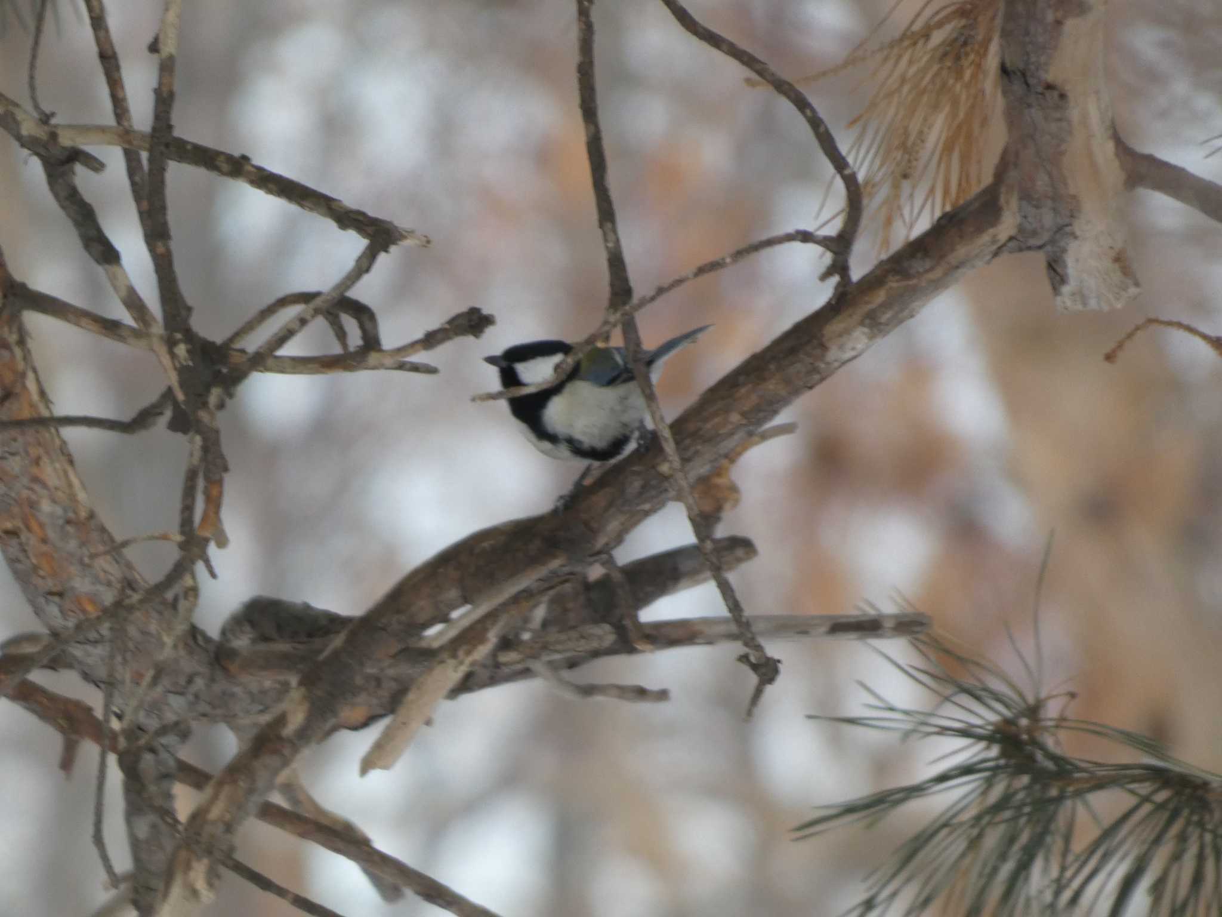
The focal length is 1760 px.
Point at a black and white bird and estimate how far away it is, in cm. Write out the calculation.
Position in the image: (582, 396)
Opposite edges: (508, 401), (709, 325)
Span in pixels = sqrt((709 - 508)^2 + (401 - 325)^2) = 215 px
Physical span: about 11.0 cm
Depth = focal length * physical span / span in pixels = 1760 * 11.0 / 215 = 90.0 cm
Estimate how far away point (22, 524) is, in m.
0.69
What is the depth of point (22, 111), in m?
0.66
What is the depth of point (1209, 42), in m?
0.97
